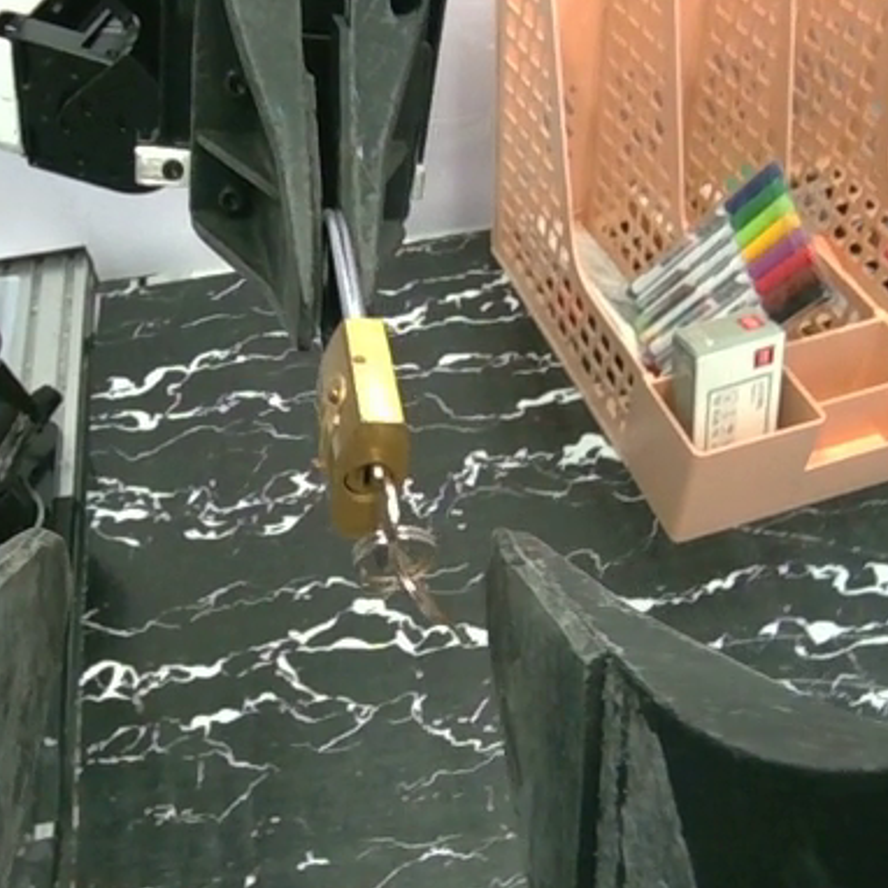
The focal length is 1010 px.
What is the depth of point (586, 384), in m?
0.722
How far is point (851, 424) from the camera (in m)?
0.634
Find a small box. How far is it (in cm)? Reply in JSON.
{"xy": [731, 345], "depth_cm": 57.4}
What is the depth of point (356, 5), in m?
0.225
